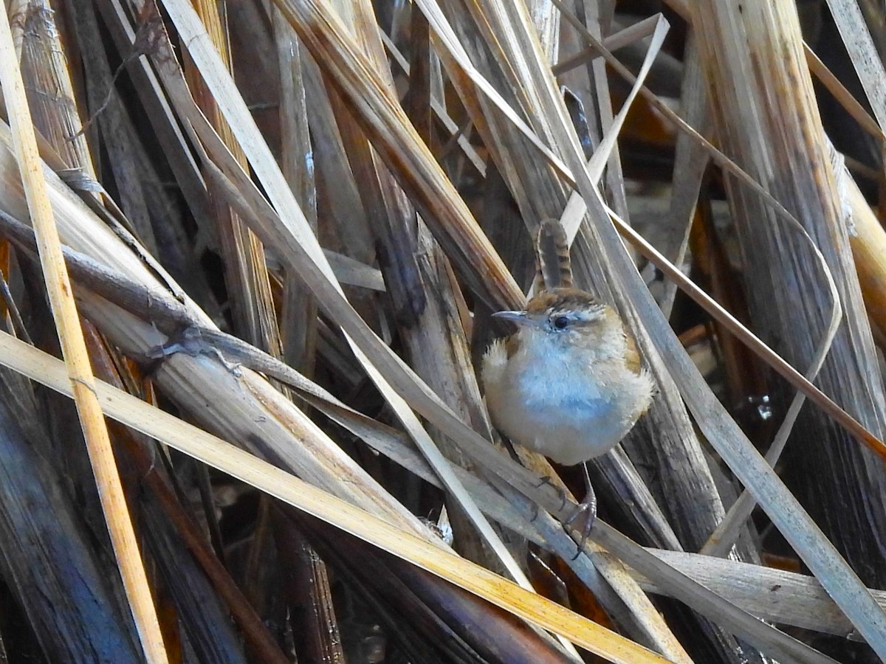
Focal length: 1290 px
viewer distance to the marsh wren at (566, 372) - 42.0 cm
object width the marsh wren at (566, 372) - 5.0 cm
